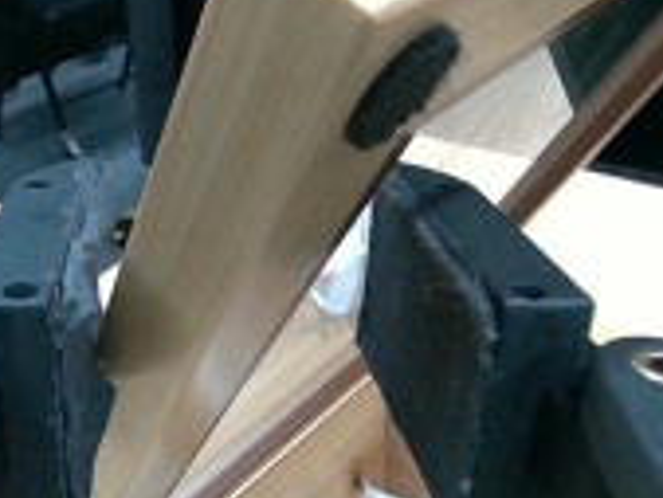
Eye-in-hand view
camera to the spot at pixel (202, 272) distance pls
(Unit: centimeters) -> About 8.8 cm
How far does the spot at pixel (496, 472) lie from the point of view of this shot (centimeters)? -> About 8.9 cm
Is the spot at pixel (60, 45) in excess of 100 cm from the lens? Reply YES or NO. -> YES
